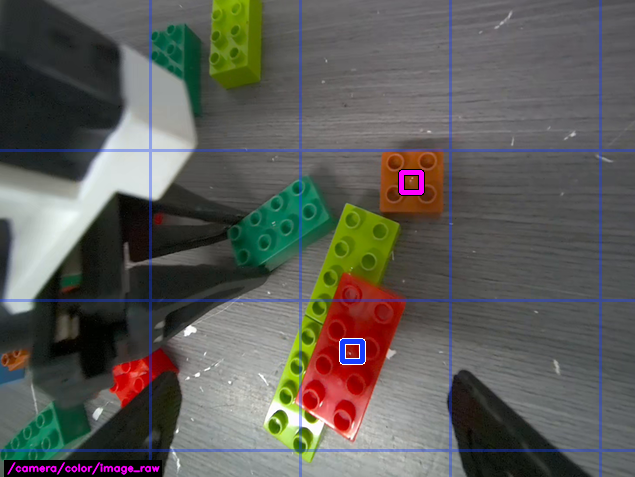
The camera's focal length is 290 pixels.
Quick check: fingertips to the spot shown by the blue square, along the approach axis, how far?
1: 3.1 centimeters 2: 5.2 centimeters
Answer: 1
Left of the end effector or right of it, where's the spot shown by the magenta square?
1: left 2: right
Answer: 2
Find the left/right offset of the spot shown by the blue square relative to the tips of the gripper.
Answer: Right 1.4 centimeters.
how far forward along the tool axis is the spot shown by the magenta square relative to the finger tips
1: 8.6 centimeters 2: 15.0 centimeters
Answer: 1
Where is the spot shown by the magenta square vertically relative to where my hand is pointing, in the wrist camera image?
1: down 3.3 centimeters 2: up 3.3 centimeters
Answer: 2
